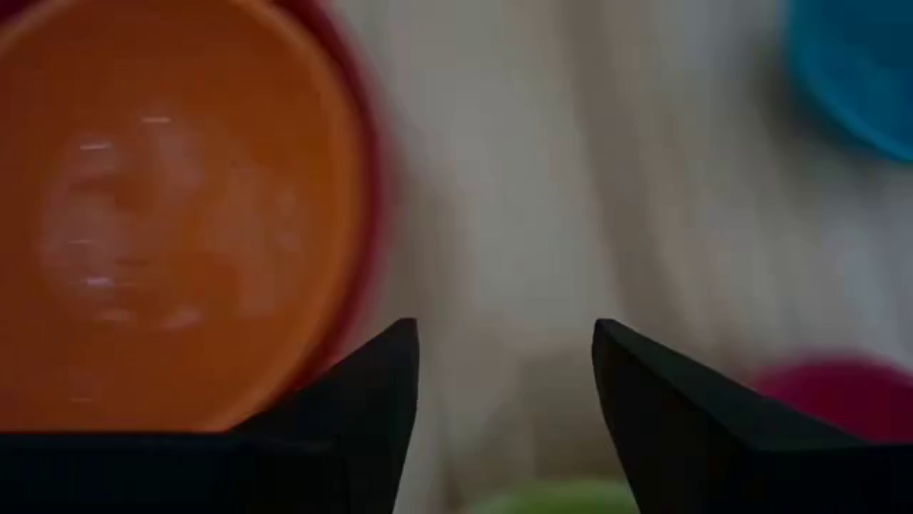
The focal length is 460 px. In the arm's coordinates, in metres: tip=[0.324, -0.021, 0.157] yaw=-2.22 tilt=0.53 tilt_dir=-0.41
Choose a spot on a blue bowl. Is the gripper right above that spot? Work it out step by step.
Blue bowl: pixel (848, 34)
Going straight down, the gripper lands at: (514, 333)
Gap right in the picture: about 0.168 m
Gap up in the picture: about 0.148 m
Picture right, in the arm's axes = (cos(yaw), sin(yaw)) = (cos(-2.22), sin(-2.22)) = (-0.605, -0.797)
Picture up, in the arm's axes = (-sin(yaw), cos(yaw)) = (0.797, -0.605)
Move = gap right * picture right + gap up * picture up = 0.168 * (-0.605, -0.797) + 0.148 * (0.797, -0.605) = (0.016, -0.223) m
New position = tip + move = (0.324, -0.021) + (0.016, -0.223) = (0.340, -0.244) m
Distance to move = sqrt(0.016^2 + (-0.223)^2) = 0.224 m
Lined up (within 0.02 m)? 0.224 >= 0.02, so no
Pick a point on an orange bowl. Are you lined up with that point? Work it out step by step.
Orange bowl: pixel (186, 193)
Going straight down, the gripper lands at: (514, 333)
Gap right in the picture: about -0.167 m
Gap up in the picture: about 0.070 m
Picture right, in the arm's axes = (cos(yaw), sin(yaw)) = (cos(-2.22), sin(-2.22)) = (-0.605, -0.797)
Picture up, in the arm's axes = (-sin(yaw), cos(yaw)) = (0.797, -0.605)
Move = gap right * picture right + gap up * picture up = -0.167 * (-0.605, -0.797) + 0.070 * (0.797, -0.605) = (0.157, 0.091) m
New position = tip + move = (0.324, -0.021) + (0.157, 0.091) = (0.481, 0.070) m
Distance to move = sqrt(0.157^2 + 0.091^2) = 0.181 m
Lined up (within 0.02 m)? 0.181 >= 0.02, so no
